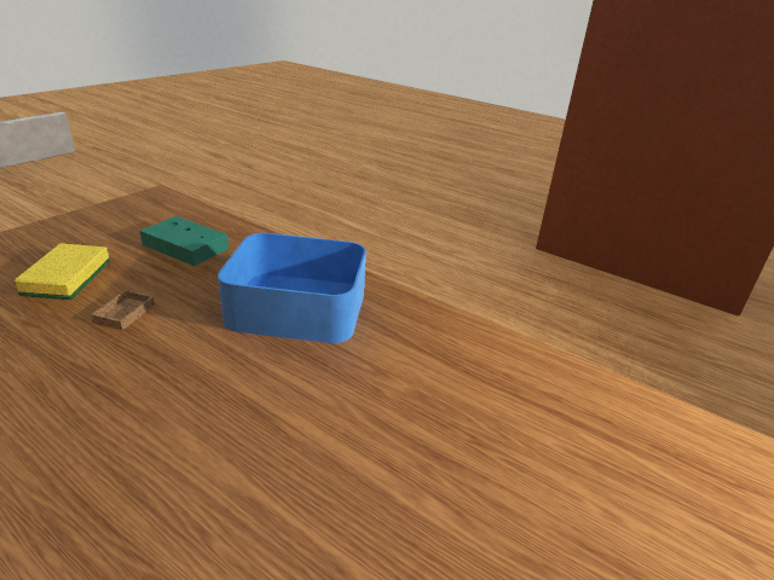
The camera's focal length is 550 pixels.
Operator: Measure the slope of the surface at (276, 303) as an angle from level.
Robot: 90 deg
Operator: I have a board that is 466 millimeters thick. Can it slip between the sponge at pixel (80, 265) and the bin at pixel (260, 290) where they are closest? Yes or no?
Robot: no
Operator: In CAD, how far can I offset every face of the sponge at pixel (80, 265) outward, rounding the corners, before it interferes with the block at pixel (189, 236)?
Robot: 65 millimeters
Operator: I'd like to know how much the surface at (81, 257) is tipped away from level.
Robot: 0 deg
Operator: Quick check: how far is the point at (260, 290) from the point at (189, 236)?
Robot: 274 millimeters
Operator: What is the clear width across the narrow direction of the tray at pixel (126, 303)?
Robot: 40 millimeters
